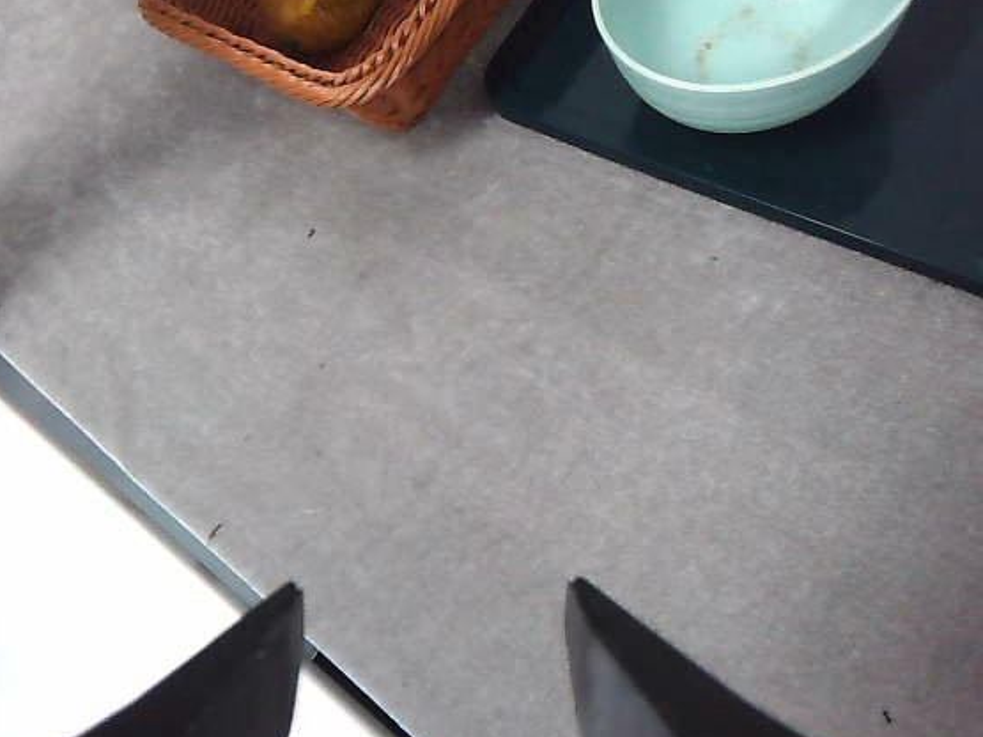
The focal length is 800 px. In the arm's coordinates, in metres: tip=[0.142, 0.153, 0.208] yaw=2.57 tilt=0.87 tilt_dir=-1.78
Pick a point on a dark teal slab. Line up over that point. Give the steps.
Dark teal slab: pixel (879, 174)
Going straight down, the gripper lands at: (636, 709)
Gap right in the picture: about 0.115 m
Gap up in the picture: about 0.195 m
Picture right, in the arm's axes = (cos(yaw), sin(yaw)) = (cos(2.57), sin(2.57)) = (-0.841, 0.541)
Picture up, in the arm's axes = (-sin(yaw), cos(yaw)) = (-0.541, -0.841)
Move = gap right * picture right + gap up * picture up = 0.115 * (-0.841, 0.541) + 0.195 * (-0.541, -0.841) = (-0.202, -0.102) m
New position = tip + move = (0.142, 0.153) + (-0.202, -0.102) = (-0.060, 0.051) m
Distance to move = sqrt((-0.202)^2 + (-0.102)^2) = 0.226 m
Lined up before the move (within 0.02 m)? 0.226 >= 0.02, so no
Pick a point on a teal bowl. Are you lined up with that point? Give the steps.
Teal bowl: pixel (725, 62)
Going straight down, the gripper lands at: (636, 709)
Gap right in the picture: about 0.068 m
Gap up in the picture: about 0.268 m
Picture right, in the arm's axes = (cos(yaw), sin(yaw)) = (cos(2.57), sin(2.57)) = (-0.841, 0.541)
Picture up, in the arm's axes = (-sin(yaw), cos(yaw)) = (-0.541, -0.841)
Move = gap right * picture right + gap up * picture up = 0.068 * (-0.841, 0.541) + 0.268 * (-0.541, -0.841) = (-0.202, -0.189) m
New position = tip + move = (0.142, 0.153) + (-0.202, -0.189) = (-0.060, -0.036) m
Distance to move = sqrt((-0.202)^2 + (-0.189)^2) = 0.277 m
Lined up (within 0.02 m)? 0.277 >= 0.02, so no
